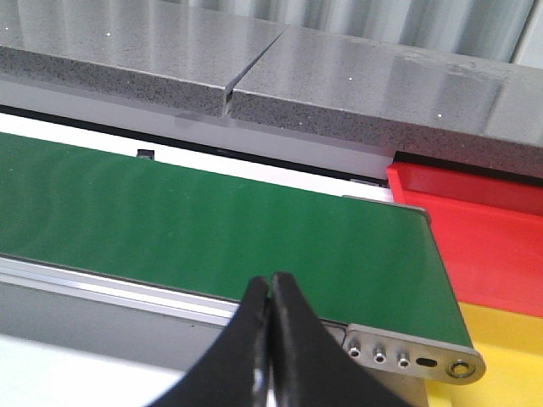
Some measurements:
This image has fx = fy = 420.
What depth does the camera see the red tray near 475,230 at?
19.2 inches
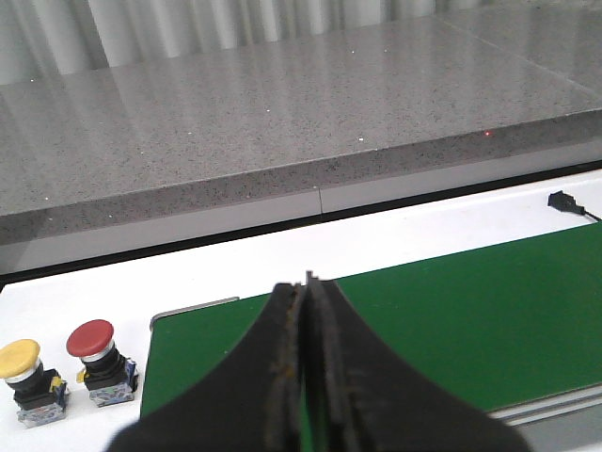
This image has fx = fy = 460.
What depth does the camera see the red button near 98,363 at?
15.4 inches
